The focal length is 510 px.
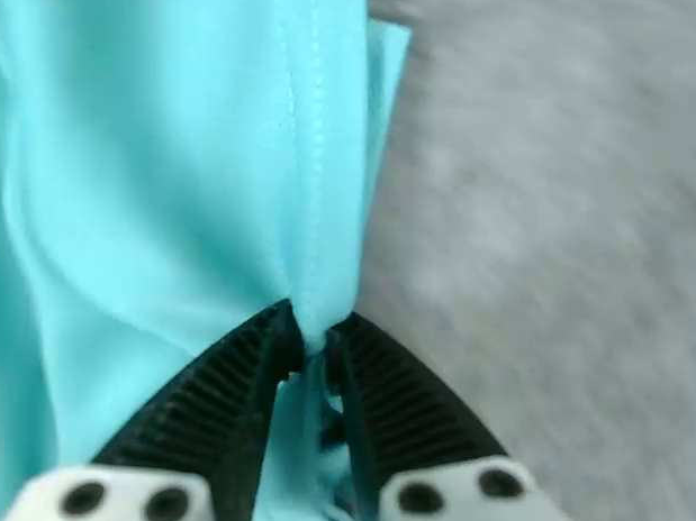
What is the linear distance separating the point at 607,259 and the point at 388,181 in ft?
0.184

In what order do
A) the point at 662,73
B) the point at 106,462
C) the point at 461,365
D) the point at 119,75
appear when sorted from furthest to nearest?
the point at 461,365, the point at 119,75, the point at 662,73, the point at 106,462

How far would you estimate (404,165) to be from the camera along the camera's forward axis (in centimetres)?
11.4

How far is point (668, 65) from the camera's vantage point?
0.100 meters

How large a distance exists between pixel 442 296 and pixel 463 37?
6.2cm

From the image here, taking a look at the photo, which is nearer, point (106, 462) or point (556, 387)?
point (106, 462)

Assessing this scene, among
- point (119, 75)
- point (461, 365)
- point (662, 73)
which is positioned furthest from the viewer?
point (461, 365)

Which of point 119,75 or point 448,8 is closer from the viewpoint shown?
point 448,8

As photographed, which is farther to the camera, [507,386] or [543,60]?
[507,386]

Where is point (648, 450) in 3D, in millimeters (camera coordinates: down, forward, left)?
(58, 158, -91)

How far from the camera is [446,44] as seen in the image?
0.101m

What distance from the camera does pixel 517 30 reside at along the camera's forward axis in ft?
0.325

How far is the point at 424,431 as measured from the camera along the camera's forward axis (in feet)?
0.299

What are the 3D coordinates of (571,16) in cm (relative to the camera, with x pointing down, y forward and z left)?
(-4.6, 9.7, -4.2)

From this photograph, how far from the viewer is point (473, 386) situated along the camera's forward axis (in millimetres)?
148

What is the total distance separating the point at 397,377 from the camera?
0.339 ft

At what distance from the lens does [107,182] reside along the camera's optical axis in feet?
0.421

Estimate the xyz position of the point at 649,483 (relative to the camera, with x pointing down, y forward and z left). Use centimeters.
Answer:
(7.1, 16.6, -9.6)

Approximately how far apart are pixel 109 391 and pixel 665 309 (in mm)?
148

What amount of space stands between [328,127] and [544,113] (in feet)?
0.148

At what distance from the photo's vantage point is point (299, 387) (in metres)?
0.129

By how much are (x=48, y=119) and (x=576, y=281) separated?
0.442 ft

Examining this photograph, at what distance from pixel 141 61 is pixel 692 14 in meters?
0.116
